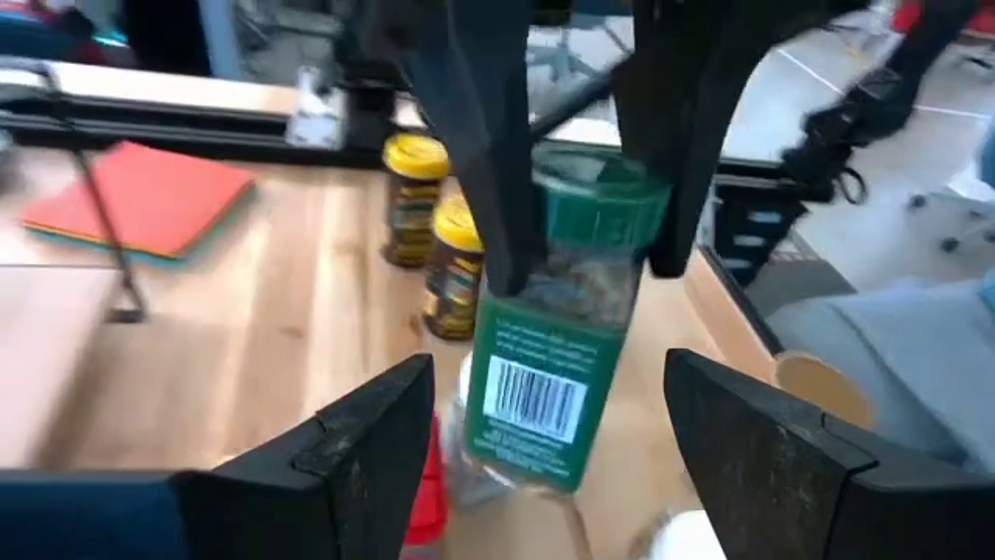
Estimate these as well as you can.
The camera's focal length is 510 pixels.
Express the green lid's location in a fingertip-centered frame whose axes match the camera (x right, y down, z forward). Units: millimeters.
14, -39, 7
How far and in which direction is the green-lidded jar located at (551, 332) from the gripper's fingertips? Give it as x, y, z in millimeters using camera axes x right, y down, z forward.
3, -6, 26
